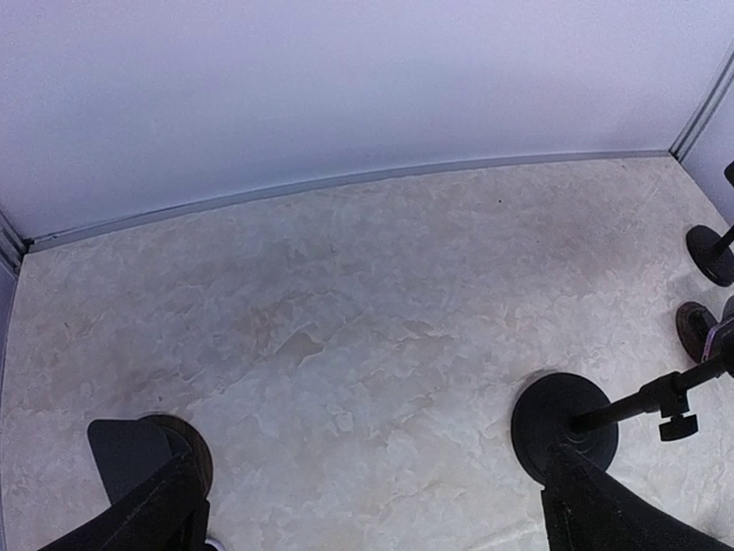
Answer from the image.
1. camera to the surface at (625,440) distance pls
Approximately 0.324 meters.
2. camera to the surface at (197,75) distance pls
Approximately 0.341 meters.
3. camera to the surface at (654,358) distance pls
Approximately 0.377 meters.
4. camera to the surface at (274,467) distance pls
Approximately 0.295 meters.
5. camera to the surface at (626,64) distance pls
Approximately 0.459 meters.
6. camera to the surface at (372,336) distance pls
Approximately 0.370 meters.
